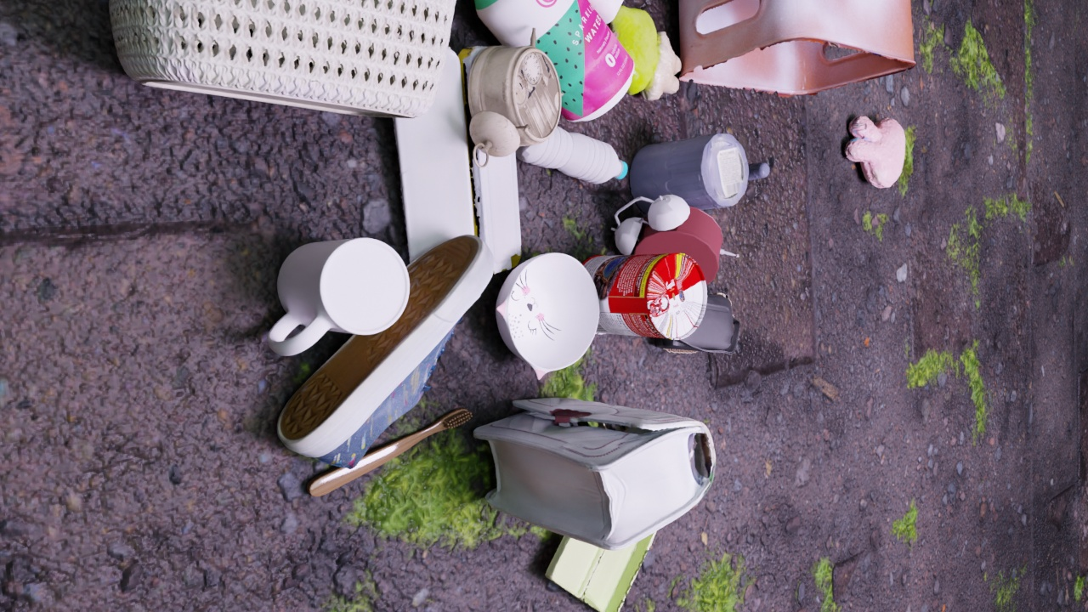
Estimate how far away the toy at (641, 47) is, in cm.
85.8
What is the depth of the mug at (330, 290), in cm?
61.7
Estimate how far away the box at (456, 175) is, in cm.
71.2
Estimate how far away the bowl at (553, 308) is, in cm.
77.4
